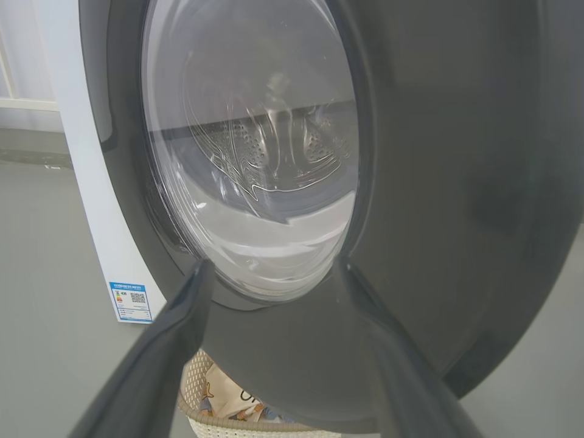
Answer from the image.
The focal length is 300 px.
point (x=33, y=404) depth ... 17.7 inches.
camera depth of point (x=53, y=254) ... 28.8 inches.
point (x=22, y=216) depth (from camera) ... 33.2 inches.
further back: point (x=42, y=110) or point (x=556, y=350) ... Point (x=42, y=110).
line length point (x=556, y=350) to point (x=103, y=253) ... 39.1 inches.
